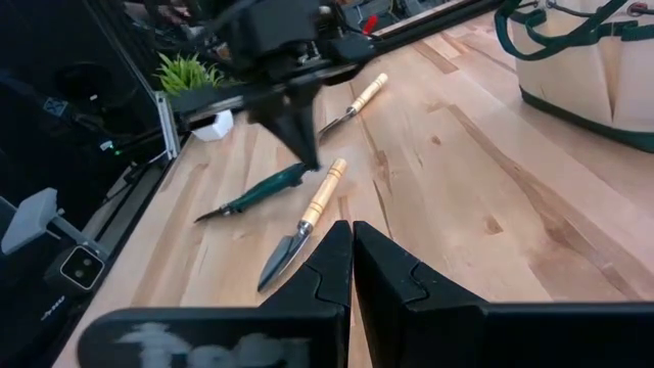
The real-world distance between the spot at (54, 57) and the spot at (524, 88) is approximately 3226 mm.
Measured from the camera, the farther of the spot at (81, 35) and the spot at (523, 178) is the spot at (81, 35).
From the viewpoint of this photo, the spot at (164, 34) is 649 mm away.
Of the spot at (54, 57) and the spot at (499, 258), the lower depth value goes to the spot at (499, 258).
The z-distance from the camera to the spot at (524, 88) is 363 mm.
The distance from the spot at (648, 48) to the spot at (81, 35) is 3397 mm.
